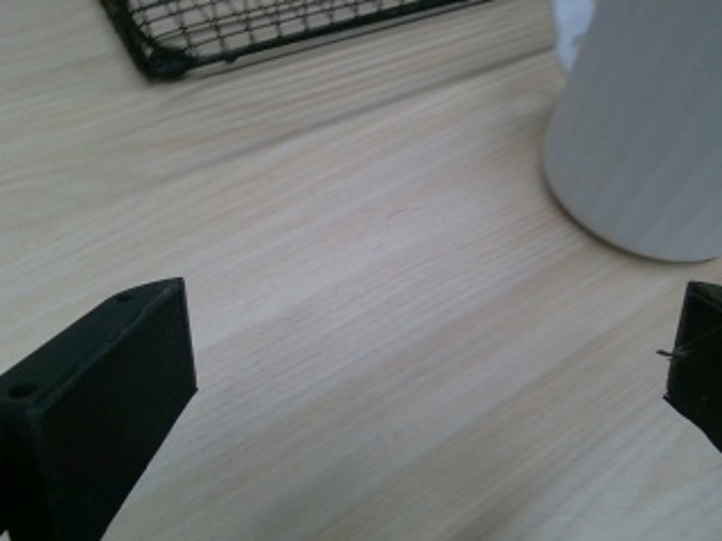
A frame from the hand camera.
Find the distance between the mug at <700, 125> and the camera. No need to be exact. 13 centimetres
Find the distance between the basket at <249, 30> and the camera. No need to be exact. 23 centimetres
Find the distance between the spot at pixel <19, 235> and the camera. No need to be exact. 17 centimetres
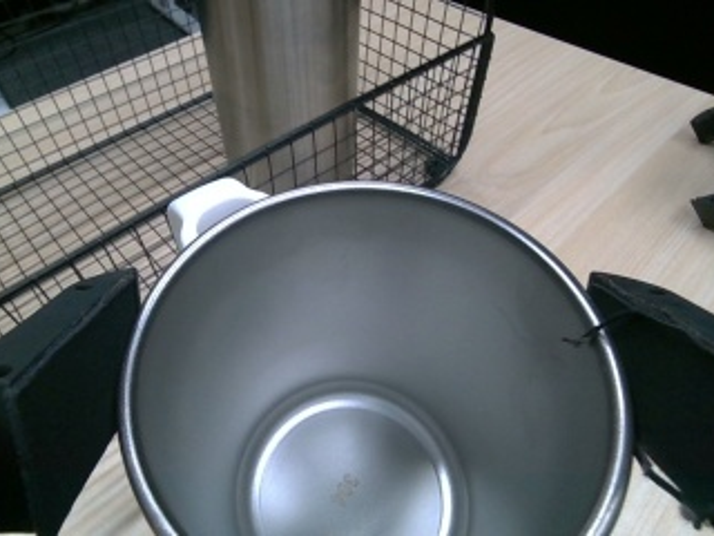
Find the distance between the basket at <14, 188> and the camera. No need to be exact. 33 centimetres
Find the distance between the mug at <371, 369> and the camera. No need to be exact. 12 centimetres
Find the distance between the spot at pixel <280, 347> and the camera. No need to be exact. 11 centimetres
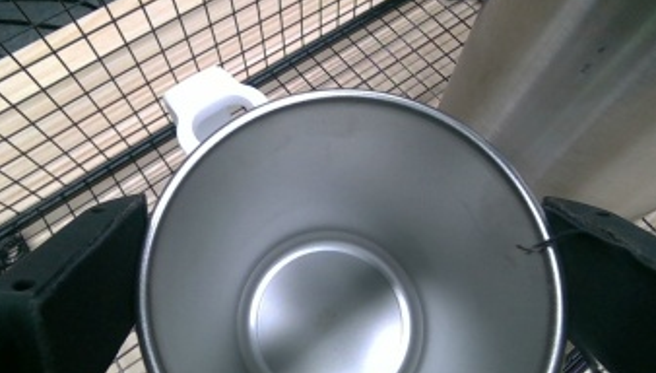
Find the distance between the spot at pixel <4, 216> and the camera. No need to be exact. 21 centimetres
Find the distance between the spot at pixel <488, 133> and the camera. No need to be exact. 14 centimetres
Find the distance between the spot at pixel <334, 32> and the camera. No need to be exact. 26 centimetres
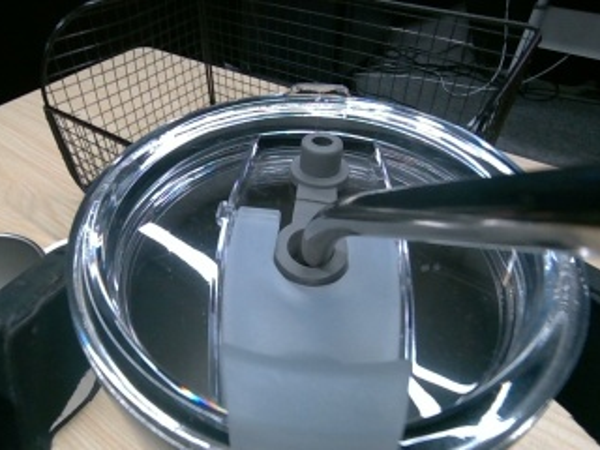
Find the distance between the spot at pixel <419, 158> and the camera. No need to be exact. 12 centimetres
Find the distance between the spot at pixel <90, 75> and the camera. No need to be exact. 59 centimetres
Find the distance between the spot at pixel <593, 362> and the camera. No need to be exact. 7 centimetres
